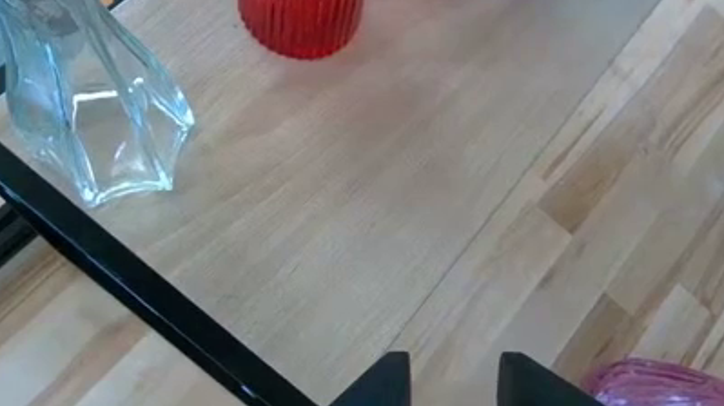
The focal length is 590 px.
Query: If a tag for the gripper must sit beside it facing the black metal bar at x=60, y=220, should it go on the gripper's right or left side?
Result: left
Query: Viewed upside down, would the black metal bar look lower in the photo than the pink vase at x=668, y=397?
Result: yes
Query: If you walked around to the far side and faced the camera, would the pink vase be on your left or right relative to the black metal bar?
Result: left
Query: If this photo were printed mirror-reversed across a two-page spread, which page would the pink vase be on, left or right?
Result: left
